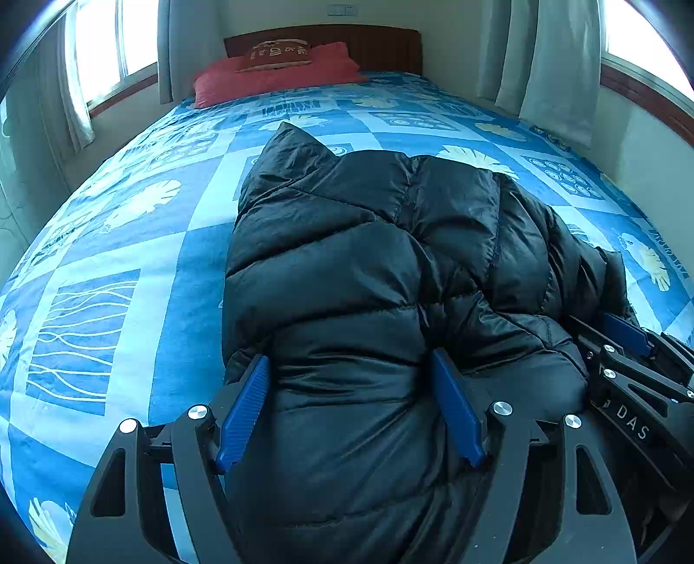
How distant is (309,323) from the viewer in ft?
0.36

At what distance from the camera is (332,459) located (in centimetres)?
8.3

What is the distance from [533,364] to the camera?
0.10 m

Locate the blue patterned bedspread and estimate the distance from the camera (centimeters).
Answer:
(130, 243), 22.4 centimeters

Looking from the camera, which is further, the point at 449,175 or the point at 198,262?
the point at 198,262

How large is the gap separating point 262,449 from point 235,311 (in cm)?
6.4

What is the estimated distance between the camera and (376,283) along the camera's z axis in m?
0.11

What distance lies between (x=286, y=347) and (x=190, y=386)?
0.09m

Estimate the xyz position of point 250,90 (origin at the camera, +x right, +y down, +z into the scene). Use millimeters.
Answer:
(-431, -876, 863)

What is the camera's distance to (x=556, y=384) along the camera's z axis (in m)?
0.08

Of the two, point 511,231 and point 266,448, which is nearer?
point 266,448

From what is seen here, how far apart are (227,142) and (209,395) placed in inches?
18.50

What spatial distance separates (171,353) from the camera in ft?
0.49

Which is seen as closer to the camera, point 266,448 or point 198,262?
point 266,448

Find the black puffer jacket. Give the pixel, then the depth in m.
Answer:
[369,260], 0.114 m

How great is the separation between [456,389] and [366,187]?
10.4cm

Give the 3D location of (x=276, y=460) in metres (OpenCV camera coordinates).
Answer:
(-0.028, 0.066, 0.085)

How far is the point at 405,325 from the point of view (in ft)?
0.36

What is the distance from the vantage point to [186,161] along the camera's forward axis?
37.4 cm
